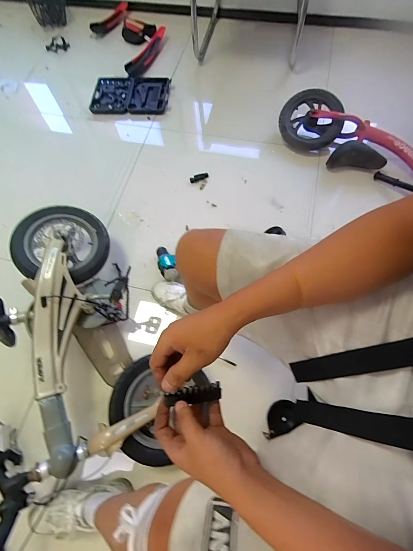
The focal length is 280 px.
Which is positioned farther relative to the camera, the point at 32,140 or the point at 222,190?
the point at 32,140

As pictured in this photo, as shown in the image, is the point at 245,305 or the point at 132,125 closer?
the point at 245,305

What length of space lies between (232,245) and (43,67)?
5.882 ft

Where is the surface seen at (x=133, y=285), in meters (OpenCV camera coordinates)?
(-0.276, 0.037, 1.058)

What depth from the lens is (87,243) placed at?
957 millimetres

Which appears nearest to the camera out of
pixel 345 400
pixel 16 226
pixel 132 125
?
pixel 345 400

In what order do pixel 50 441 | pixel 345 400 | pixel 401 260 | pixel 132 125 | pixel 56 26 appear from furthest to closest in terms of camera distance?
pixel 56 26
pixel 132 125
pixel 50 441
pixel 345 400
pixel 401 260

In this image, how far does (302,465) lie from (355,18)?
234.7 cm

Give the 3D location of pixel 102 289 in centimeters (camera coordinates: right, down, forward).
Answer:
(-35.0, 4.6, 93.9)

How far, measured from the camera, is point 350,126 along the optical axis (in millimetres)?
1189

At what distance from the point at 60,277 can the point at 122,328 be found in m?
0.263

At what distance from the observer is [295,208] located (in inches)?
44.56

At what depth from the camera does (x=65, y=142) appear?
1.748 m

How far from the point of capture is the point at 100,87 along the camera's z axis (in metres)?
1.437

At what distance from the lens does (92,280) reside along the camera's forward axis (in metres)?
0.946

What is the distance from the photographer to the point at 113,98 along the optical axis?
1389 millimetres

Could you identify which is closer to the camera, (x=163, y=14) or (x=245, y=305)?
(x=245, y=305)

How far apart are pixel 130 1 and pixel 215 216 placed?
1.557 m

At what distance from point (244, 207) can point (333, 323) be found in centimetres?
83.3

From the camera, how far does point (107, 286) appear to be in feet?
3.134

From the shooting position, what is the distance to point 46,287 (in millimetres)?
812

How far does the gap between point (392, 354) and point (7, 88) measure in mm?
1963

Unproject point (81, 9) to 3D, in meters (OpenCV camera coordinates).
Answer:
(-0.745, -1.588, 1.676)
